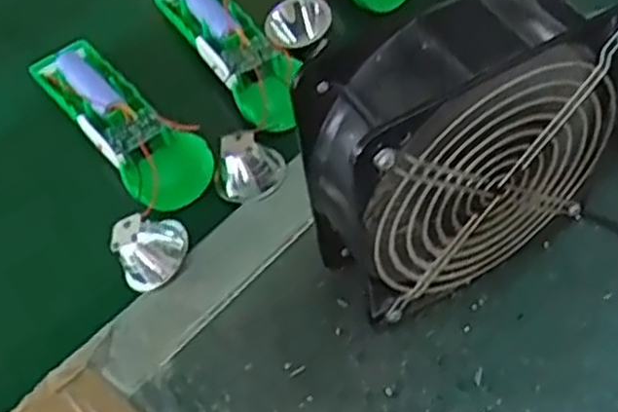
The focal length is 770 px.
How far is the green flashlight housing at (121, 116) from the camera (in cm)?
46.7
